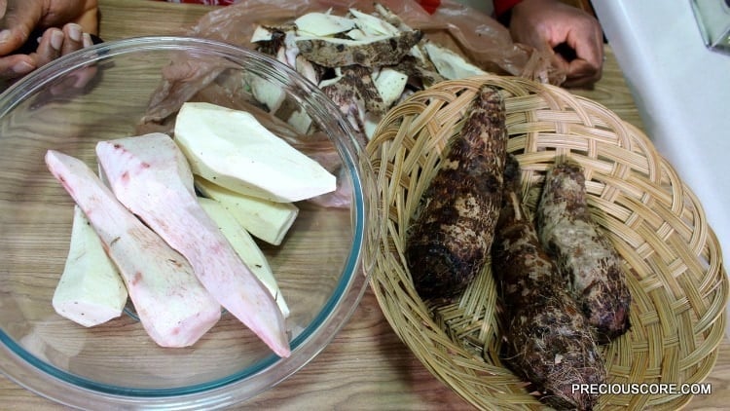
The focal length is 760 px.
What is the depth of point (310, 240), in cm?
63.2
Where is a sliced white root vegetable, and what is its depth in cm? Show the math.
Location: (190, 228)
Edge pixels: (118, 140), (289, 353)
Apparent size = √((289 − 118)² + (353 − 140)²) = 273 px
Physical size ≈ 20.0 cm
Depth = focal length × physical size ÷ apparent size = 760 × 20.0 ÷ 273 = 55.7 cm
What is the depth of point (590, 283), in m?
0.660
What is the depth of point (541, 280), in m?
0.640
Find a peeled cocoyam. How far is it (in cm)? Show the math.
Location: (247, 155)
Edge pixels: (177, 122), (333, 190)
Apparent size = √((333 − 177)² + (190 − 122)²) = 170 px
Physical size ≈ 13.0 cm
Depth = focal length × physical size ÷ apparent size = 760 × 13.0 ÷ 170 = 58.1 cm
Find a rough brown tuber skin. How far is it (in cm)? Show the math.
Location: (460, 204)
Edge pixels: (431, 297), (495, 91)
Apparent size = √((495 − 431)² + (297 − 91)²) = 216 px
Physical size ≈ 18.7 cm
Depth = focal length × physical size ÷ apparent size = 760 × 18.7 ÷ 216 = 65.8 cm
